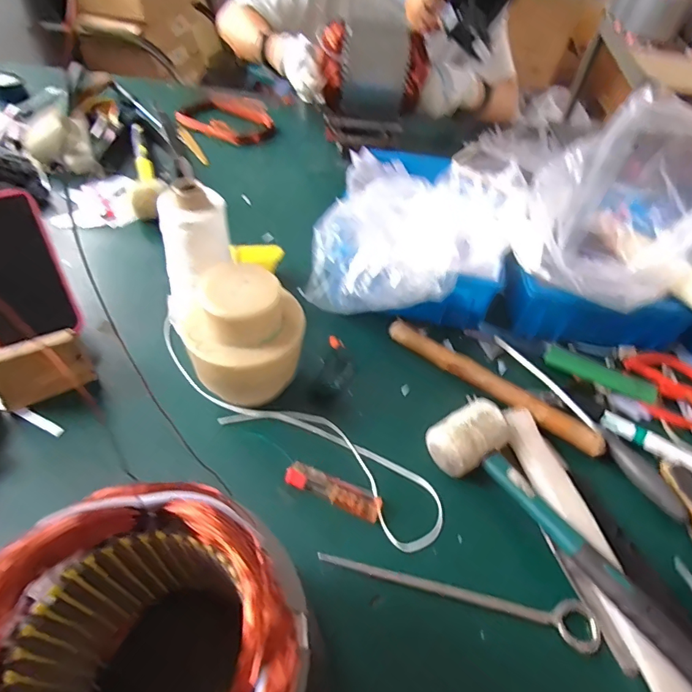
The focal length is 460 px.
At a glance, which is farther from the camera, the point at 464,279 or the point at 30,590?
the point at 464,279

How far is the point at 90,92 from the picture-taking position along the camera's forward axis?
86.8cm

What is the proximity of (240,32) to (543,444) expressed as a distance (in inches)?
37.68

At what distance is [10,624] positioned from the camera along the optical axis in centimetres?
21.0

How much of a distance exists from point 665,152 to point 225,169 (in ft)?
2.01

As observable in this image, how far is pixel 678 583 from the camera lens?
377mm

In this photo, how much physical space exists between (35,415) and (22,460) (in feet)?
0.14

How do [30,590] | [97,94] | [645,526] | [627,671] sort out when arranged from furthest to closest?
[97,94] → [645,526] → [627,671] → [30,590]

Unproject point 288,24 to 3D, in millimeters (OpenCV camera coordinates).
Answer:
(-115, -647, 934)

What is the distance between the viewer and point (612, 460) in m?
0.46

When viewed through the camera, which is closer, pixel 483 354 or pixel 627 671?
pixel 627 671

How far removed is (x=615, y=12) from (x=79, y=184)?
5.018ft

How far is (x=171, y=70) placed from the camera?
1.48 metres

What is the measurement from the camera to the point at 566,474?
43.2 centimetres

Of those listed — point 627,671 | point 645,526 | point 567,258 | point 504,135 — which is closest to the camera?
point 627,671

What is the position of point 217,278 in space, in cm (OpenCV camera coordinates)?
(-11.4, -5.9, 40.9)

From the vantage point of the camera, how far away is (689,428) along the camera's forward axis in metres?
0.49

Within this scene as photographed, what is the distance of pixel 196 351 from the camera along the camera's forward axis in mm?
413

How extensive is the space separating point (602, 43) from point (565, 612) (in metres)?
1.74

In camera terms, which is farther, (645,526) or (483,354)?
(483,354)

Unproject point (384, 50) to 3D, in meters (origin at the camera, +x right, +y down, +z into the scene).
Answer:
(0.066, -0.504, 0.791)

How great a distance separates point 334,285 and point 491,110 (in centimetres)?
69.6

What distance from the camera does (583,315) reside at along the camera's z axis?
20.45 inches
